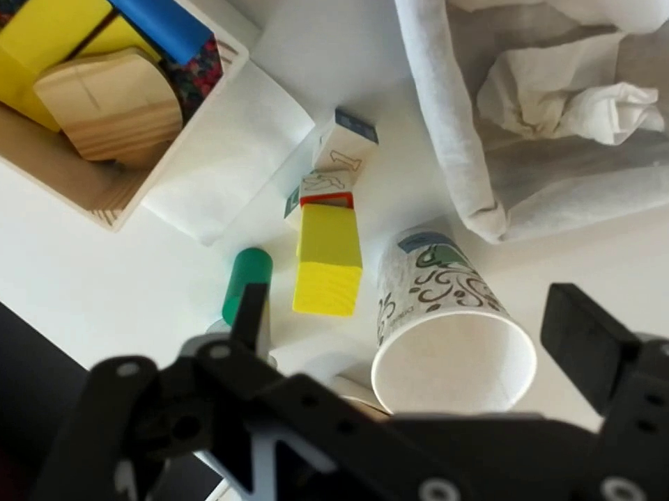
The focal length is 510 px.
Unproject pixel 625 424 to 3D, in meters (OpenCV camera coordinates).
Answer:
(0.048, 0.029, 0.087)

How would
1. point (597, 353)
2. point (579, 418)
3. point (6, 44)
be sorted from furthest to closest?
point (579, 418) > point (6, 44) > point (597, 353)

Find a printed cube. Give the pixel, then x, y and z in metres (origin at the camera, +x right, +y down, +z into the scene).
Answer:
(327, 183), at (-0.004, -0.038, 0.292)

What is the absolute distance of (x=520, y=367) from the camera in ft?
0.95

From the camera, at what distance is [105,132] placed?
297 mm

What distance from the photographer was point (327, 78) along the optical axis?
307 mm

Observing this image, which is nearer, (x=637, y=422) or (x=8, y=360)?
(x=637, y=422)

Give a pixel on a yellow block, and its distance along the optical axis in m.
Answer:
(327, 260), 0.237 m

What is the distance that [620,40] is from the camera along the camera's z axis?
280 millimetres

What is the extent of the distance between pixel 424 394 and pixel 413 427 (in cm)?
23.5

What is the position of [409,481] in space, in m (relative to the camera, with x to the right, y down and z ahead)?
(0.010, 0.032, 0.071)

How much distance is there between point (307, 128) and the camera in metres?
0.32

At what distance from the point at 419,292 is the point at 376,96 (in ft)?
0.40

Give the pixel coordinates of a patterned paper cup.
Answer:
(440, 279)

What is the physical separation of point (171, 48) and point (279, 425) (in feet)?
0.78

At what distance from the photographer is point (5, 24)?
278 millimetres

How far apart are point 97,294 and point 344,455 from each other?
35.8 cm

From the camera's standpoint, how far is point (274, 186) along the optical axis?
1.121ft

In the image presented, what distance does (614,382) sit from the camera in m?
0.13

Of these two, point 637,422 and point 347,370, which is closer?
point 637,422
